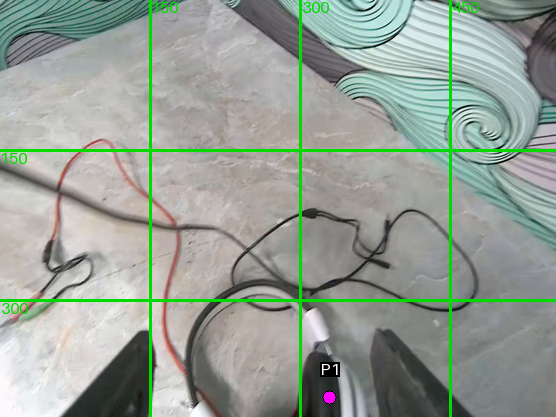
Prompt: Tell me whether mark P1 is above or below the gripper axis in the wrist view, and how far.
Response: 22.0 centimeters down

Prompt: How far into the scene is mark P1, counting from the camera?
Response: 29.0 centimeters

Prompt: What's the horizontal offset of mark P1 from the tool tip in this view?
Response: 6.4 centimeters to the right

